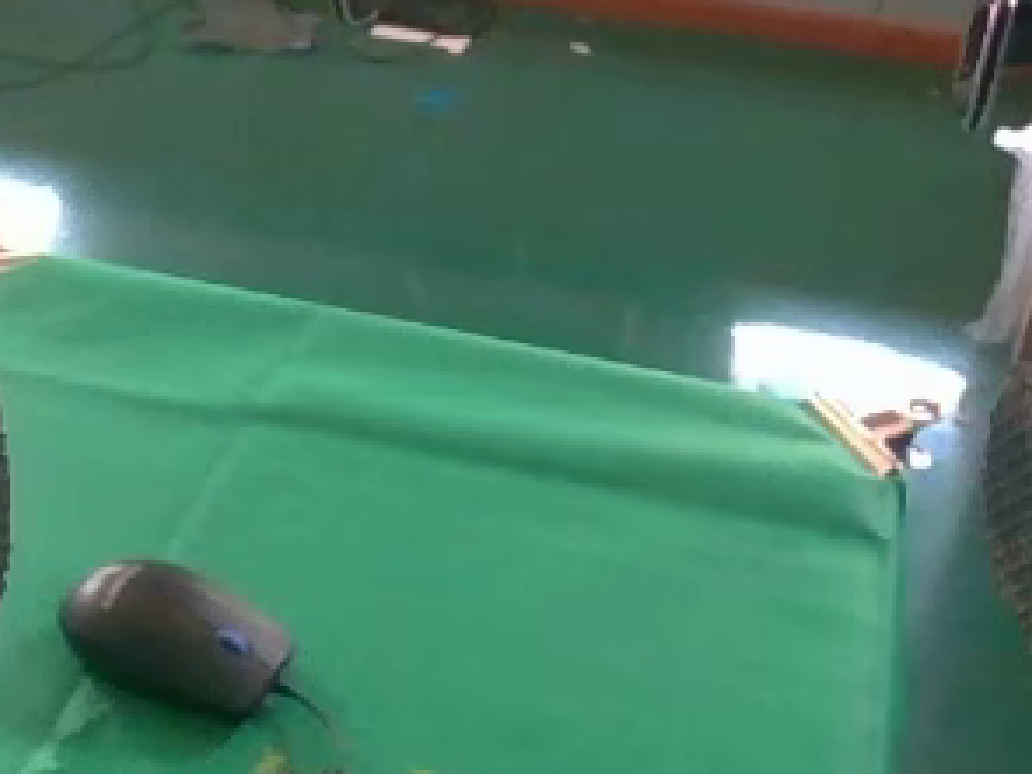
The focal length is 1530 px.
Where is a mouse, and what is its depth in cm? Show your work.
Location: (173, 635)
Edge pixels: (69, 596), (282, 676)
Size in pixels = √((282 − 69)² + (676 − 596)²) = 228 px
Physical size ≈ 10.2 cm
Distance = focal length × physical size / size in pixels = 1530 × 10.2 / 228 = 68.4 cm
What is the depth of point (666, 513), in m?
0.80
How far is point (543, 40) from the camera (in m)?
3.58
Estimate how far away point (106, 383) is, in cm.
86.9
